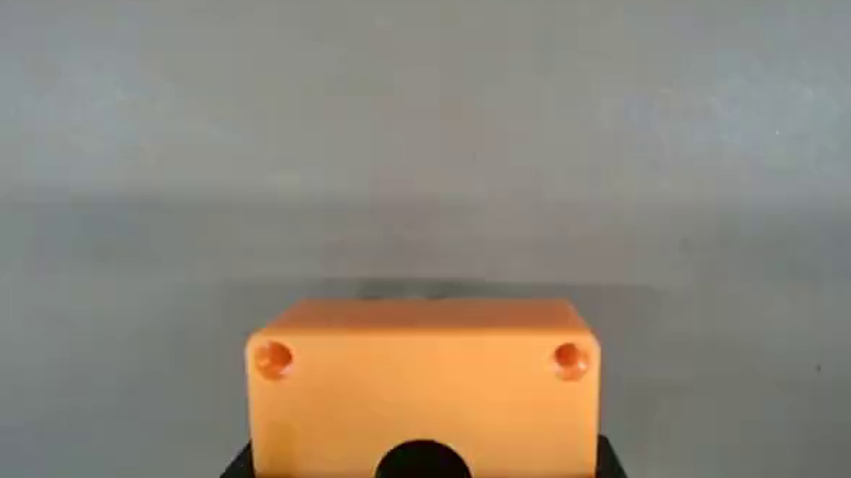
> Please find the distance between the orange button box at (422, 431) and the gripper's fingertips. In m, please.
0.038
